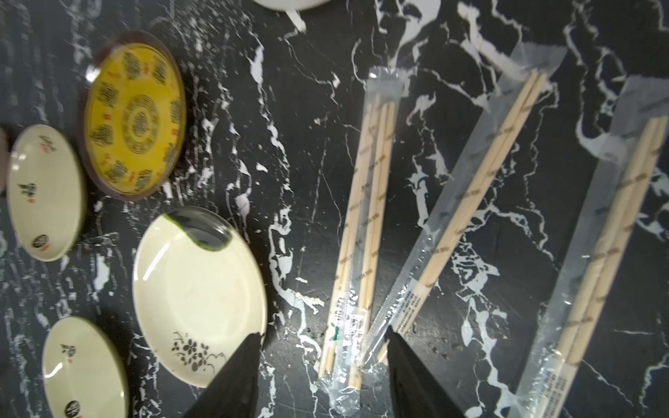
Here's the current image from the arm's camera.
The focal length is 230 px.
The round cream printed plate at pixel (198, 286): how far in front of the fingers, along the direction the hand points? No need to be exact.
Answer:
Approximately 102mm
In your own frame, how far and which ways do you need to move to touch the tan stick at pixel (368, 129)? No need to be exact.
Answer:
Right by 29mm; up by 63mm; forward by 108mm
How far left or right of the fingertips is the round cream printed plate at pixel (198, 286)? No need to be exact.
Answer:
Left by 118mm
